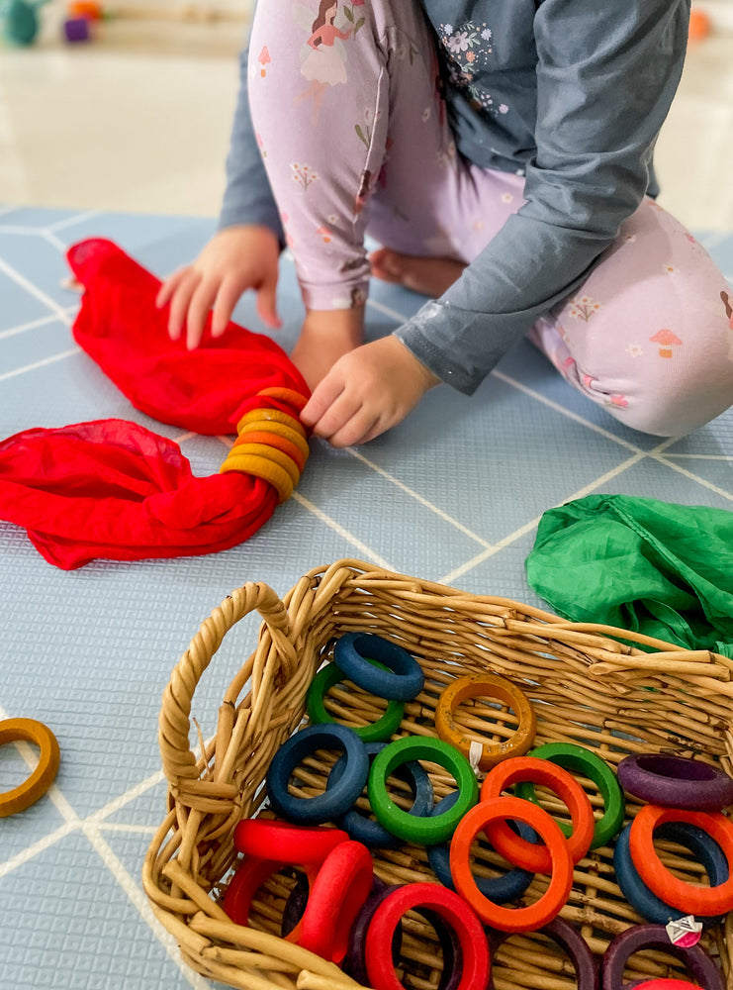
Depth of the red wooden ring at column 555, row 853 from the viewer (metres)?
0.627 metres
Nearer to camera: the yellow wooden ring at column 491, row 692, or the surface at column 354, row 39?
the yellow wooden ring at column 491, row 692
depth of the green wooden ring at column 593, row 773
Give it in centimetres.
67.8 centimetres
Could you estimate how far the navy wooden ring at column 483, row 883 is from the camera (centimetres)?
63.5 centimetres
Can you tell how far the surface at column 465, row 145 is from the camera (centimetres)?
97.0 centimetres
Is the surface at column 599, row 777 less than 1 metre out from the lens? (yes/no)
yes
